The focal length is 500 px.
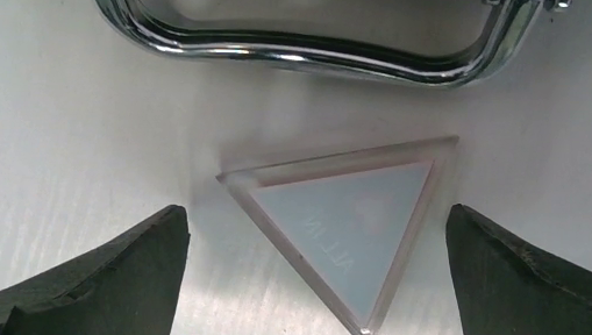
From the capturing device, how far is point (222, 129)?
15.3 cm

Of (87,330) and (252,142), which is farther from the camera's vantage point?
(252,142)

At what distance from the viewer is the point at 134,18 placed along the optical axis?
5.44 inches

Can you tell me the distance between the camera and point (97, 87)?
15.6cm

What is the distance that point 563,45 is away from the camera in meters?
0.137

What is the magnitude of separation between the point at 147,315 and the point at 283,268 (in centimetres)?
5.3

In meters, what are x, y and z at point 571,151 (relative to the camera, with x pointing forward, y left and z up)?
(0.141, -0.081, 0.005)

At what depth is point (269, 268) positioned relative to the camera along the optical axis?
0.159 metres

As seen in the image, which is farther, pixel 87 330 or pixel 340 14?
pixel 340 14

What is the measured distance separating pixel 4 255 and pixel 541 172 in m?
0.173

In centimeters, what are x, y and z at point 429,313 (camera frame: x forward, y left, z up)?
(15.5, -4.2, -4.6)

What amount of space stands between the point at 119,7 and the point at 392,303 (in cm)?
11.7

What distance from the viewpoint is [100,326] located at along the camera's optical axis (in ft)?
0.299

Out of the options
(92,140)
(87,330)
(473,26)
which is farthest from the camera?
(92,140)

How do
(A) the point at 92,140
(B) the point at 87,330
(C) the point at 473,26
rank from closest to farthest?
(B) the point at 87,330 → (C) the point at 473,26 → (A) the point at 92,140

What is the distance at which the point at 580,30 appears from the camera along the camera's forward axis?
0.445 ft

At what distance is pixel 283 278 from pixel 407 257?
1.55 inches

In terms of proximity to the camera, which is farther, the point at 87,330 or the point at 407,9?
the point at 407,9

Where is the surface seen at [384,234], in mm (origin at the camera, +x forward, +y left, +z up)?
(152, -27, -20)

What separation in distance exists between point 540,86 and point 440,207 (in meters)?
0.045

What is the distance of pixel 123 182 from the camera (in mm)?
160

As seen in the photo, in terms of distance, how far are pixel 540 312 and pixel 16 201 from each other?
0.512 ft

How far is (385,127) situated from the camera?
0.482ft
